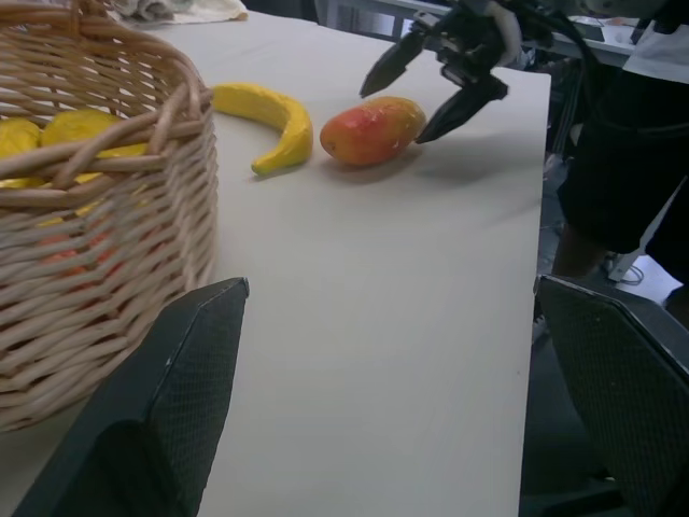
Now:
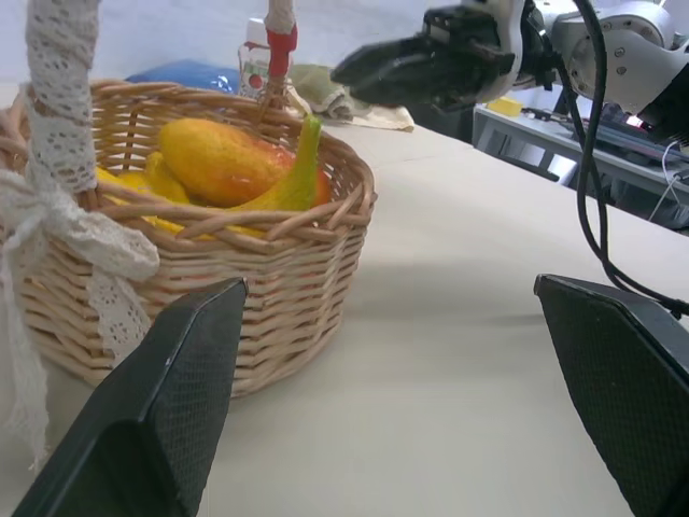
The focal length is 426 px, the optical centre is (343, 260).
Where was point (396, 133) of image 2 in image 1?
[229, 23]
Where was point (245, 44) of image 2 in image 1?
out of view
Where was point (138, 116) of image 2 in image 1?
out of view
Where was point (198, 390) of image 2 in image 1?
on the gripper
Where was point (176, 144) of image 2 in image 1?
out of view
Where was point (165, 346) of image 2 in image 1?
on the gripper
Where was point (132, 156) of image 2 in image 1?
out of view
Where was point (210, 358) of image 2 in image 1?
on the gripper
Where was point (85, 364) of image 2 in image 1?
out of view
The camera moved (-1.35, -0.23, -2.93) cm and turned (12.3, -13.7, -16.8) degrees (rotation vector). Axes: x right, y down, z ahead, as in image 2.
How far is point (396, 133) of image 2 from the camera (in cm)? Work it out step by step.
Match in image 1: (229, 23)
Lens distortion: small
Corrected for the turn = (229, 23) rotated by (-12.3, 13.7, 16.8) degrees = (390, 128)
Shift in x = 390 − 396 = -6 px, too small to triangulate
Depth by eye ≈ 77.0 cm
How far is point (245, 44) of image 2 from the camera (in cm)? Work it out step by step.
Match in image 1: out of view, so can't triangulate
Depth by eye ≈ 54.2 cm
